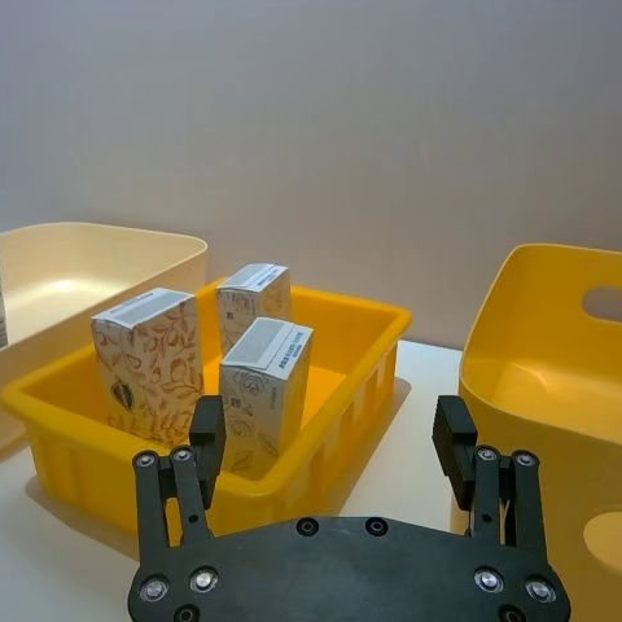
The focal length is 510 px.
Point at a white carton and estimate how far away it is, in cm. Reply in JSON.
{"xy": [147, 337], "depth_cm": 30.6}
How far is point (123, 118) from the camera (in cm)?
56.7
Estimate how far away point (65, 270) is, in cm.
63.6
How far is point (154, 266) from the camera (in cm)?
59.6
